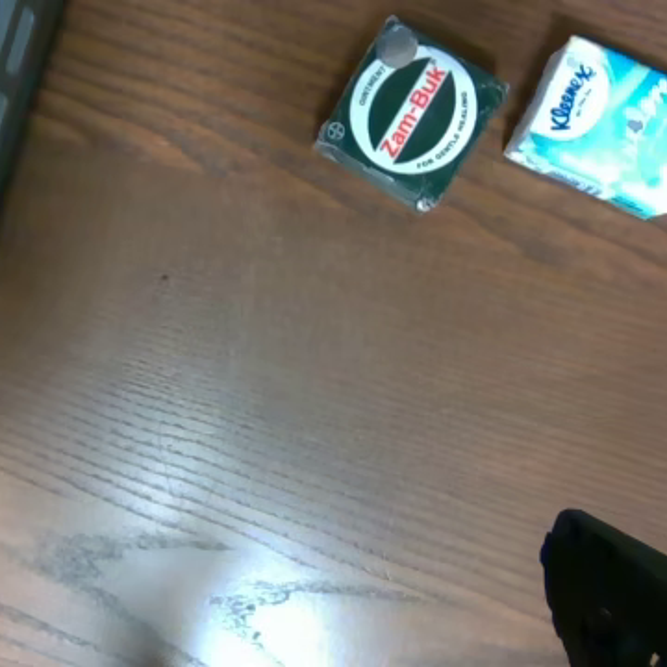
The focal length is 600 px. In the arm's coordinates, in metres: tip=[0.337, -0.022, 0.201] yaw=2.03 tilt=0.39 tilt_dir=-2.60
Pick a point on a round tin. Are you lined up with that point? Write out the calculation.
Round tin: pixel (408, 115)
Going straight down, the gripper lands at: (258, 375)
Offset right in the image: about 0.065 m
Offset up in the image: about 0.121 m
Image right, in the arm's axes = (cos(yaw), sin(yaw)) = (cos(2.03), sin(2.03)) = (-0.443, 0.896)
Image up, in the arm's axes = (-sin(yaw), cos(yaw)) = (-0.896, -0.443)
Move = offset right * image right + offset up * image up = 0.065 * (-0.443, 0.896) + 0.121 * (-0.896, -0.443) = (-0.137, 0.005) m
Target = tip + move = (0.337, -0.022) + (-0.137, 0.005) = (0.200, -0.017) m
Distance to move = sqrt((-0.137)^2 + 0.005^2) = 0.137 m
Lined up (within 0.02 m)? 0.137 >= 0.02, so no
